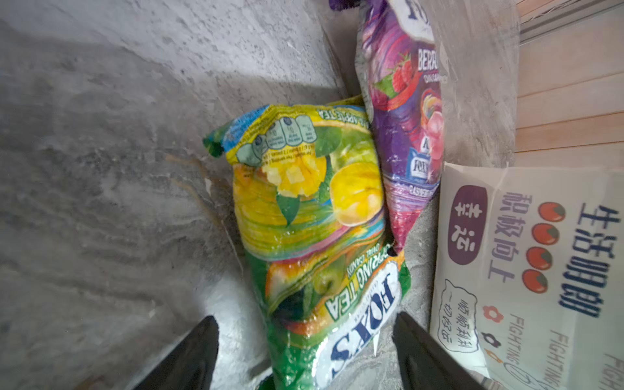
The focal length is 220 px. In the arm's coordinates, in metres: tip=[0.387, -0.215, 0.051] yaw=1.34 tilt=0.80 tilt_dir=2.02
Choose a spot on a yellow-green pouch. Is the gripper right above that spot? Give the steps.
Yellow-green pouch: at (303, 189)
Going straight down, the gripper lands at: (305, 322)
Error right in the picture ≈ -0.004 m
Error up in the picture ≈ 0.055 m
Picture right, in the arm's axes = (cos(yaw), sin(yaw)) = (cos(1.34), sin(1.34)) = (0.229, 0.973)
Picture up, in the arm's axes = (-sin(yaw), cos(yaw)) = (-0.973, 0.229)
Move = error right × picture right + error up × picture up = -0.004 × (0.229, 0.973) + 0.055 × (-0.973, 0.229) = (-0.054, 0.009) m
Target = tip + move = (0.387, -0.215) + (-0.054, 0.009) = (0.333, -0.206) m
Distance to move = √((-0.054)² + 0.009²) = 0.055 m
Lined up (within 0.02 m)? 0.055 ≥ 0.02, so no
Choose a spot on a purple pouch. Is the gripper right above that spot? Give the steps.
Purple pouch: at (405, 117)
Going straight down, the gripper lands at: (305, 322)
Error right in the picture ≈ 0.058 m
Error up in the picture ≈ 0.093 m
Picture right, in the arm's axes = (cos(yaw), sin(yaw)) = (cos(1.34), sin(1.34)) = (0.229, 0.973)
Picture up, in the arm's axes = (-sin(yaw), cos(yaw)) = (-0.973, 0.229)
Move = error right × picture right + error up × picture up = 0.058 × (0.229, 0.973) + 0.093 × (-0.973, 0.229) = (-0.077, 0.078) m
Target = tip + move = (0.387, -0.215) + (-0.077, 0.078) = (0.310, -0.137) m
Distance to move = √((-0.077)² + 0.078²) = 0.110 m
Lined up (within 0.02 m)? 0.110 ≥ 0.02, so no
